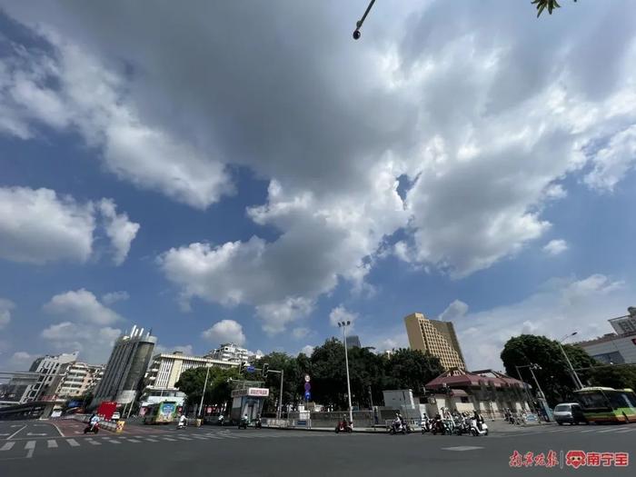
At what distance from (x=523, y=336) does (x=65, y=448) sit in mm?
61683

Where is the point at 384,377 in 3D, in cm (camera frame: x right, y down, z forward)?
(1217, 2534, 5509)

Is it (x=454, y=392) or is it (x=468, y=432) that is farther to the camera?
(x=454, y=392)

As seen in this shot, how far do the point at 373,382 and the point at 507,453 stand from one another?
45.8 meters

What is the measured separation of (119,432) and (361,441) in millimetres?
22601

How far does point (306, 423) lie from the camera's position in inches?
1310

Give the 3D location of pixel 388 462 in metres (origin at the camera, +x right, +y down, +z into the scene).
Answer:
(2.25, 7.16, 9.64)

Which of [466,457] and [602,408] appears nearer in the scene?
[466,457]

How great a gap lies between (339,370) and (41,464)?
43866 mm

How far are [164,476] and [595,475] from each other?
10.4 metres

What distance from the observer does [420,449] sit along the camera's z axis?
12961 mm

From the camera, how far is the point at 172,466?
9.41m

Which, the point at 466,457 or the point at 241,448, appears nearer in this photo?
the point at 466,457

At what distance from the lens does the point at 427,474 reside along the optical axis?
757 cm

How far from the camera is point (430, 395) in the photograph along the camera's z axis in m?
34.0

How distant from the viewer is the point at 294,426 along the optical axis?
3441 centimetres

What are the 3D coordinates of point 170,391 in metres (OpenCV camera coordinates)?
(-36.51, 37.75, 74.75)

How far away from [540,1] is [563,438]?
19.5 meters

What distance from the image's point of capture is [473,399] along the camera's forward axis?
123 ft

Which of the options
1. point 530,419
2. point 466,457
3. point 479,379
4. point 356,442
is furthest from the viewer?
point 479,379

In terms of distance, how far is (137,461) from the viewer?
10.6 meters

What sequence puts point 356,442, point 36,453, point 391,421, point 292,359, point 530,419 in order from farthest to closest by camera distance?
point 292,359 > point 530,419 > point 391,421 > point 356,442 > point 36,453

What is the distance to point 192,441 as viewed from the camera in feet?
60.0
